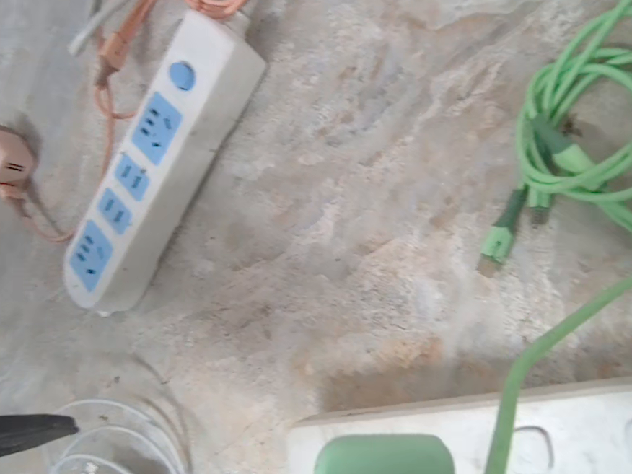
Please determine how far apart point 262,85 and point 156,3 are. In centimeters, please. Tell me briefly. Estimated: 12.9 cm.
how far point 505,329 from point 213,300
In centimeters, please. Tell me briefly. Estimated: 18.2 cm.
I'd like to know the distance between point 456,449 and point 328,219. In centimeters, please. Tell me briefly. Around 13.4 cm, point to point.
